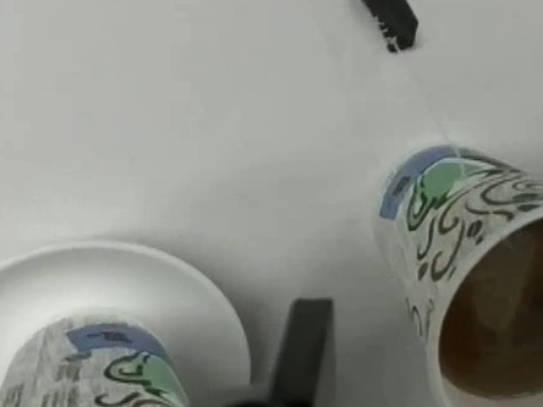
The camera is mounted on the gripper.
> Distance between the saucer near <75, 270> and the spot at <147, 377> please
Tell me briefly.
roughly 54 millimetres
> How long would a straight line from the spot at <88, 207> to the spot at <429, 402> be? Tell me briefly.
Close to 179 millimetres.
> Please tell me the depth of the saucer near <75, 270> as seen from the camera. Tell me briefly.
Around 339 millimetres.
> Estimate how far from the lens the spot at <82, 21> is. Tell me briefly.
About 324 millimetres from the camera.
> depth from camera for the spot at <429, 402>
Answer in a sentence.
That's 411 millimetres.
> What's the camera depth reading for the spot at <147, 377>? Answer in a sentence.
I'd say 309 millimetres.
